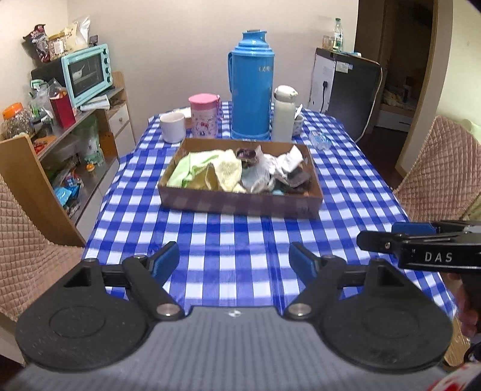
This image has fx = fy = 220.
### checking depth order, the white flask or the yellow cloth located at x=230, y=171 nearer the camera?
The yellow cloth.

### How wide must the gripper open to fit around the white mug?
7.9 cm.

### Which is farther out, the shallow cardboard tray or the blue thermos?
The blue thermos.

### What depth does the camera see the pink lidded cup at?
66.0 cm.

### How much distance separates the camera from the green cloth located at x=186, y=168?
47.8 cm.

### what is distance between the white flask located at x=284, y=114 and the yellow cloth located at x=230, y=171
28.1 cm.

